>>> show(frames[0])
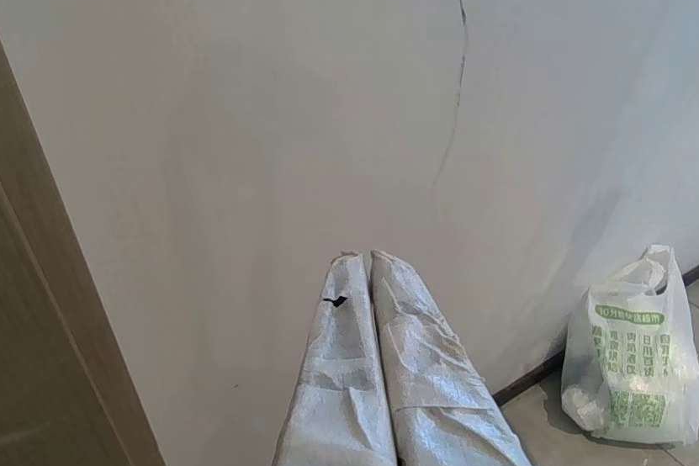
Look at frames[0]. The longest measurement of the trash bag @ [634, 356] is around 33.1 cm.
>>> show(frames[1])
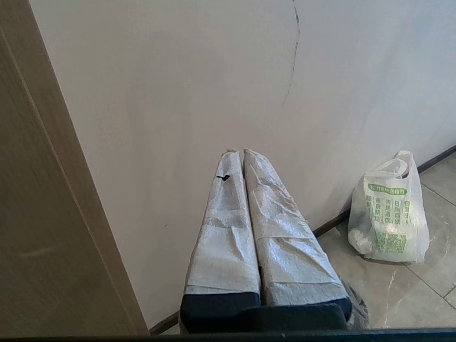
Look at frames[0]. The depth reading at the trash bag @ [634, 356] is 97.1 cm.
